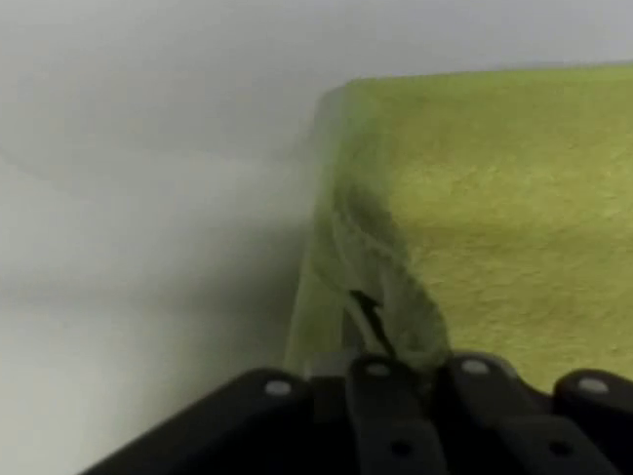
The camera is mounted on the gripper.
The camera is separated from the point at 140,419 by 23.1 cm.
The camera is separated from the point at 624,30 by 23.2 cm.
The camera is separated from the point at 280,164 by 22.3 cm.
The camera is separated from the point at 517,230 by 18.3 cm.
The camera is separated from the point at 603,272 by 18.8 cm.
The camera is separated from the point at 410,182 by 18.1 cm.
